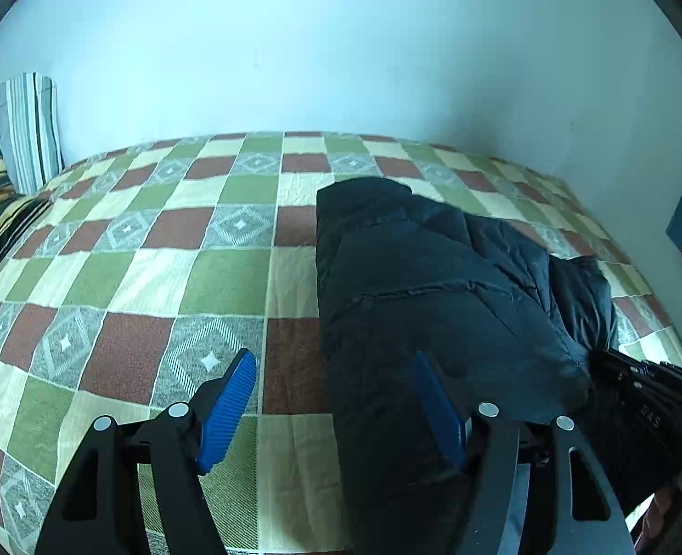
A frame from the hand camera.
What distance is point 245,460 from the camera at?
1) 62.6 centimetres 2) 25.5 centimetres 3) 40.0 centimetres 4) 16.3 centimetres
4
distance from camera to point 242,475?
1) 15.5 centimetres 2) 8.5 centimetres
1
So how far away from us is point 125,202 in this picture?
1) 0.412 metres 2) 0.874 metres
1
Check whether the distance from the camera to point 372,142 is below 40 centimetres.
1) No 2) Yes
1
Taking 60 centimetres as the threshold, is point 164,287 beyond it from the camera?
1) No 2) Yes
1
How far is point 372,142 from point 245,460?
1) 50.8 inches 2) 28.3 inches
2
